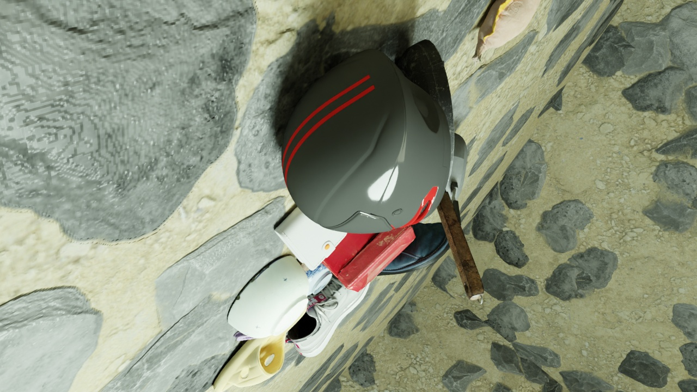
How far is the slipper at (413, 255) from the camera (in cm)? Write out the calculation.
Edge pixels: (379, 273), (449, 246)
Physical span across the line of sight ~ 14.7 cm
Apparent span = sqrt((449 - 379)**2 + (273 - 246)**2) = 75 px
Focal length ~ 500 px
Distance = focal length * physical span / apparent span = 500 * 14.7 / 75 = 98.0 cm
